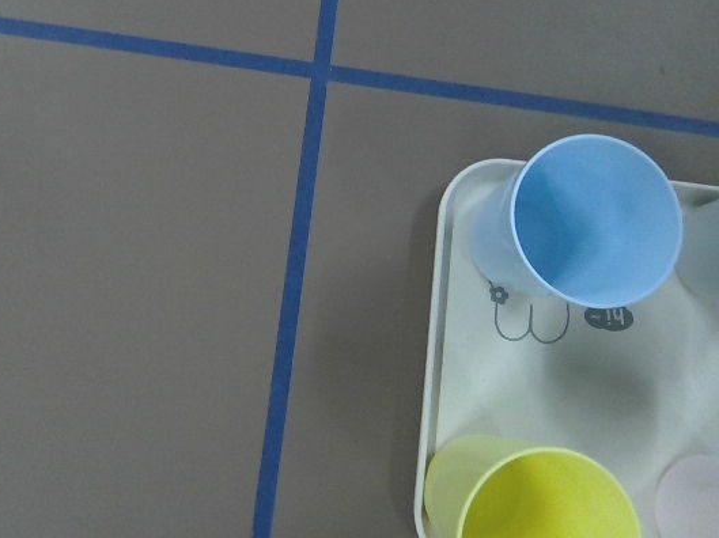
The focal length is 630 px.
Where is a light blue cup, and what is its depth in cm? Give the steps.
Location: (585, 228)
Edge pixels: (562, 298), (597, 135)
Size in pixels = √((597 - 562)² + (298 - 135)²) = 167 px
Actual size ≈ 8.3 cm
Distance = focal length × actual size / size in pixels = 630 × 8.3 / 167 = 31.3 cm
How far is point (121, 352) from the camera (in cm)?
30.9
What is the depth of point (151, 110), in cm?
32.5
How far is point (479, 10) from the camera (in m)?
0.35
